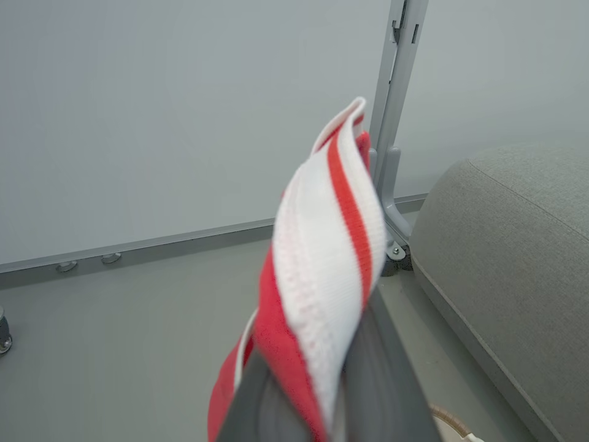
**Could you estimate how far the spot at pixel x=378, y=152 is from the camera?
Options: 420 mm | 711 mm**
711 mm

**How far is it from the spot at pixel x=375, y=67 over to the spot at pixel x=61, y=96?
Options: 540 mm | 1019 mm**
540 mm

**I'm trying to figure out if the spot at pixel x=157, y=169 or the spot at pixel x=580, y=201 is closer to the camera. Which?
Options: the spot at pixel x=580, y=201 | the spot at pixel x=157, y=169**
the spot at pixel x=580, y=201

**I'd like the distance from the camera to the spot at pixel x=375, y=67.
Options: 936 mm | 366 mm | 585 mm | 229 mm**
585 mm

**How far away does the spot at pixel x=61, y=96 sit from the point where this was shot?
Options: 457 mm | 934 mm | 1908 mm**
457 mm

